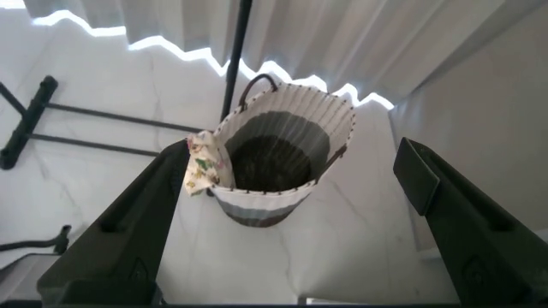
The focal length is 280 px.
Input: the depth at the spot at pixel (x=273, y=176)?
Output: ~46.3 inches
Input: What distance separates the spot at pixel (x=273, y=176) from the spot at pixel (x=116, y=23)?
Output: ~39.1 inches
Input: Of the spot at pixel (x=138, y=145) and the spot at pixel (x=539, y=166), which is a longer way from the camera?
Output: the spot at pixel (x=138, y=145)
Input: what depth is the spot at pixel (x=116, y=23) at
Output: ~48.6 inches
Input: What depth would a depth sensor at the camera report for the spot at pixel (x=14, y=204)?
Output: ~36.2 inches
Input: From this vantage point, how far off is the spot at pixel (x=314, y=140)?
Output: ~42.1 inches
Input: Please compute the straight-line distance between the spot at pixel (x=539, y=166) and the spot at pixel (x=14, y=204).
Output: ~68.8 inches
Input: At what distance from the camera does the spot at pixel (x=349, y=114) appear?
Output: ~35.8 inches
